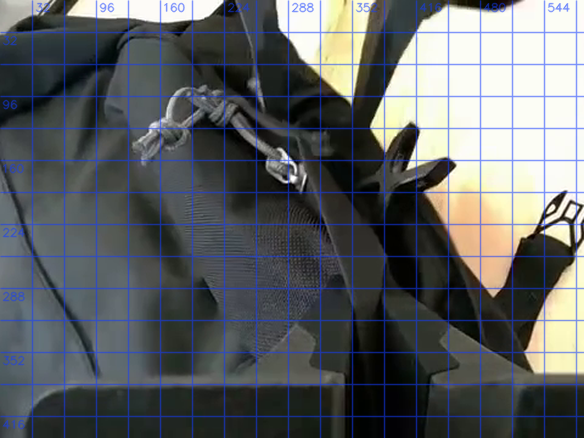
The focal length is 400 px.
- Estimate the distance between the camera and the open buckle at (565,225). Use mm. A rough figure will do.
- 218 millimetres
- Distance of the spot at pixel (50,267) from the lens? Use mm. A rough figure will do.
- 236 millimetres
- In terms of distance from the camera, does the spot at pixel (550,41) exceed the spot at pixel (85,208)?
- Yes
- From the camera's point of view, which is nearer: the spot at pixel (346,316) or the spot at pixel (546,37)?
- The spot at pixel (346,316)
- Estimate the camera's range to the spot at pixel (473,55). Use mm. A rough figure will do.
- 307 millimetres
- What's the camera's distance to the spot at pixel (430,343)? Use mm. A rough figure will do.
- 65 millimetres
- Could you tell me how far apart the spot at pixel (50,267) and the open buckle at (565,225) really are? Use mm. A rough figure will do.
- 300 millimetres
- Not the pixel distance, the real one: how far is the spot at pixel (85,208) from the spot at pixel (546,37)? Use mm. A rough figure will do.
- 350 millimetres
